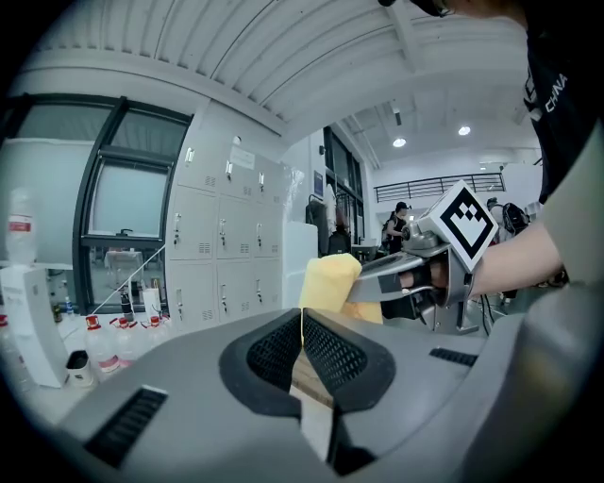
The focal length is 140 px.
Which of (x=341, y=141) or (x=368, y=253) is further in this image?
(x=341, y=141)

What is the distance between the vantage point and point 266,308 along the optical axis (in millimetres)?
1224

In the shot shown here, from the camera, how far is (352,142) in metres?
4.364

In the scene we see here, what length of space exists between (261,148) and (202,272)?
176.7 cm

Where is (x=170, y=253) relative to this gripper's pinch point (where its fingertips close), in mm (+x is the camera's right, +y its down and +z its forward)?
(-815, 35, 590)

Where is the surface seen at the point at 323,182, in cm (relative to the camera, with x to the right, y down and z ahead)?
(46.3, -116.9, 280.6)

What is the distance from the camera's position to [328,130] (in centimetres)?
375.8

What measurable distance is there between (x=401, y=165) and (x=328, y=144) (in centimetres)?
359.9

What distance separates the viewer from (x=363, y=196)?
5244 millimetres

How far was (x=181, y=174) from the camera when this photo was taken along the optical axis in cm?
73.8

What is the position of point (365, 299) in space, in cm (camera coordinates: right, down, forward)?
(6.1, 5.7, 12.1)

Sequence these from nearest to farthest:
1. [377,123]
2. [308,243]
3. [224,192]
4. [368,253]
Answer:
[224,192]
[308,243]
[368,253]
[377,123]

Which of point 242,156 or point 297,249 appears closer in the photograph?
point 242,156

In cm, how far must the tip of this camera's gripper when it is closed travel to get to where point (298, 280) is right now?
139.9

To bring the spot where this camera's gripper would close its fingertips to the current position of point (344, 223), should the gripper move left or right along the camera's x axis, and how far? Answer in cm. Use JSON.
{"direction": "right", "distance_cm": 64.7}

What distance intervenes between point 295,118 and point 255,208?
1.724 m

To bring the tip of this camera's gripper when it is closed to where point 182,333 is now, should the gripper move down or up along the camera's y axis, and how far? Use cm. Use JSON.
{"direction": "down", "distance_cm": 58.8}

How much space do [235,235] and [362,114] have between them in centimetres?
520.4

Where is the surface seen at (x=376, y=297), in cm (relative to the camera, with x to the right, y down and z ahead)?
(7.0, 5.5, 11.8)

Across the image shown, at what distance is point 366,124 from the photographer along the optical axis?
3.799 m

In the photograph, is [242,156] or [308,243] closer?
[242,156]

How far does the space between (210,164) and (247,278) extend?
93.6 centimetres

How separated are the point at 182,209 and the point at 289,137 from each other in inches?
79.74

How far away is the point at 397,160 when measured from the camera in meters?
4.939

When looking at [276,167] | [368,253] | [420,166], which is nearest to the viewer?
[276,167]

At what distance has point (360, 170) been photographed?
17.402ft

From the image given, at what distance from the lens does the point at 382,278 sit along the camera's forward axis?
117mm
